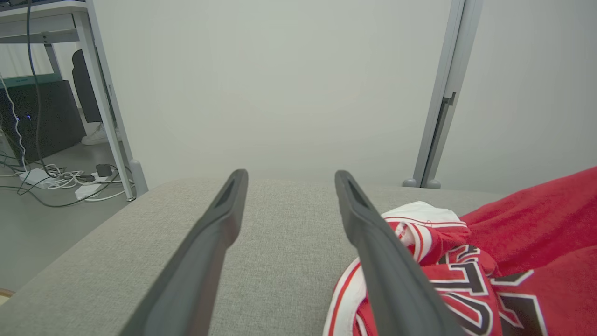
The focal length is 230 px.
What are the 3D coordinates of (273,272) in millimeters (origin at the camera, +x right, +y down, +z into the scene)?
(-26, 118, 243)

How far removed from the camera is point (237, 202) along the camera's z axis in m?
0.084

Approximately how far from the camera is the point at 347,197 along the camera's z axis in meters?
0.086

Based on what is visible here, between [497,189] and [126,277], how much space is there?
2.945 ft

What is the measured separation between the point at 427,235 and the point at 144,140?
884 millimetres

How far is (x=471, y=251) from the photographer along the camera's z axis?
20.2 centimetres

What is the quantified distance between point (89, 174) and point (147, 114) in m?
0.783

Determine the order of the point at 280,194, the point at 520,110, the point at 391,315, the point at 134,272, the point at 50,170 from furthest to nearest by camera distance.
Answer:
the point at 50,170
the point at 520,110
the point at 280,194
the point at 134,272
the point at 391,315

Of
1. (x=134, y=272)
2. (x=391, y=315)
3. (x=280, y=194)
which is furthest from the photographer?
(x=280, y=194)

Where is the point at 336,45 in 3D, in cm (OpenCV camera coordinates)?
(9.8, -29.6, 57.9)

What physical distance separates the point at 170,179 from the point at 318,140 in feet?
1.871

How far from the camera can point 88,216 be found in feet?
3.005

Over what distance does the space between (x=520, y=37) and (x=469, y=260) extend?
62.6cm

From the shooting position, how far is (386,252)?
65 millimetres

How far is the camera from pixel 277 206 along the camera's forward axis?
35.7cm

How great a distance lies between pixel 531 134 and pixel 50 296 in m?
0.992

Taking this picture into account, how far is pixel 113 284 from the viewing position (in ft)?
0.765

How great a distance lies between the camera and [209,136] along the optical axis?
0.738 meters

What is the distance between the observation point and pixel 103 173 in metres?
1.143

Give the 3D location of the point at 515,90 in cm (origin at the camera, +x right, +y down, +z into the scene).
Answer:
(55.3, -18.2, 55.9)

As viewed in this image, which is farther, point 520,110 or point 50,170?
point 50,170

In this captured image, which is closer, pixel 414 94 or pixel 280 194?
pixel 280 194

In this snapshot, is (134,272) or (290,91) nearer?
(134,272)
